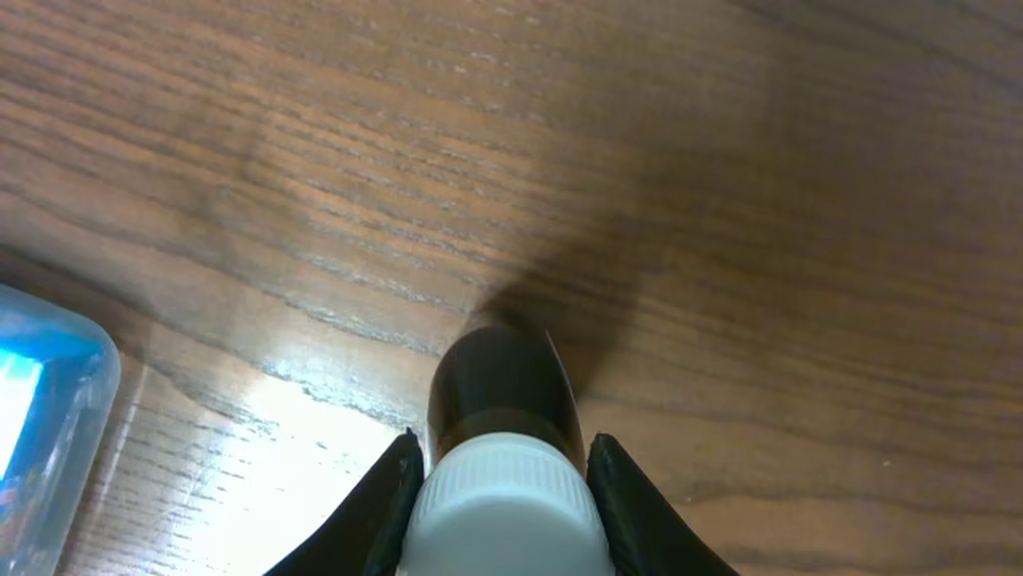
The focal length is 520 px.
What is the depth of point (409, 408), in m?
0.18
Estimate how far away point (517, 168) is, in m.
0.17
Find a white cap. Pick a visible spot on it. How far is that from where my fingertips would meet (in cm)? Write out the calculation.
Where the fingertips would meet: at (505, 476), depth ≈ 9.5 cm
White cap: at (505, 519), depth ≈ 6.7 cm
Ahead = object depth − fingertip depth = 6.7 − 9.5 = -2.8 cm
Right of the fingertips ≈ 0.0 cm
Down from the fingertips ≈ -0.5 cm
Total distance = √(ahead² + right² + down²) = √((-2.8)² + 0.0² + (-0.5)²) = 2.8 cm
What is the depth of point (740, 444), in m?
0.18
